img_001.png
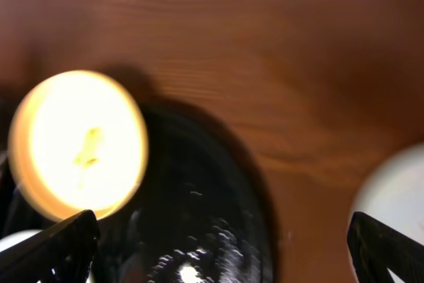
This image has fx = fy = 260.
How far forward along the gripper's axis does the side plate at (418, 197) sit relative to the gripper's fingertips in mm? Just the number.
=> 116
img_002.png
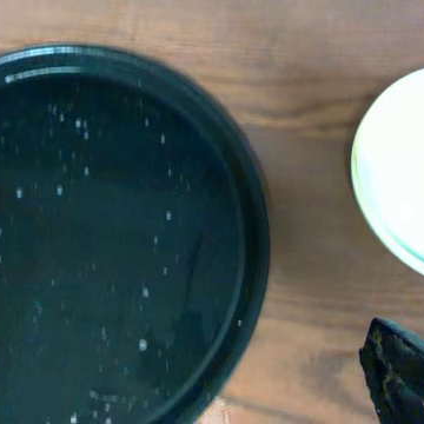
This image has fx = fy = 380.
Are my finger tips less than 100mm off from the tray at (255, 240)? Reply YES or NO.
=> NO
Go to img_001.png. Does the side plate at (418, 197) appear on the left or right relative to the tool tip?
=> right
